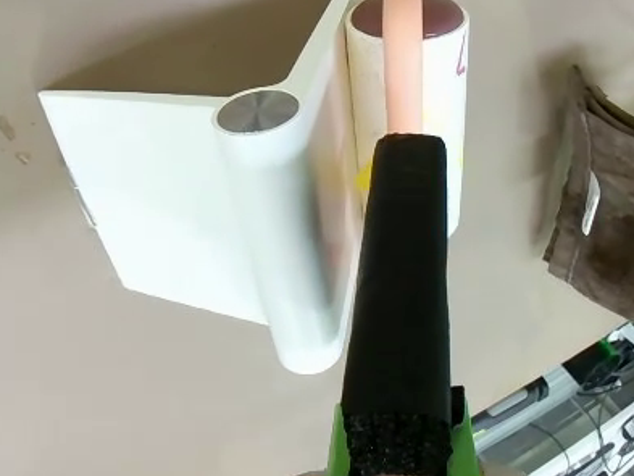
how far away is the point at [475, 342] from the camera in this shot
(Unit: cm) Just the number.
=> 44.8
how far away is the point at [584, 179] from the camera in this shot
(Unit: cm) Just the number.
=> 31.0
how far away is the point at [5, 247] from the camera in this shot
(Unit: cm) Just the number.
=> 22.7
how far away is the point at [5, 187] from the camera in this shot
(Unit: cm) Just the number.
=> 21.2
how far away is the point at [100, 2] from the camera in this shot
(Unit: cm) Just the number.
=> 18.7
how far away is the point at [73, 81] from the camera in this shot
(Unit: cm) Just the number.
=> 20.0
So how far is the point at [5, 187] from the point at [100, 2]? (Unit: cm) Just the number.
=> 8.3
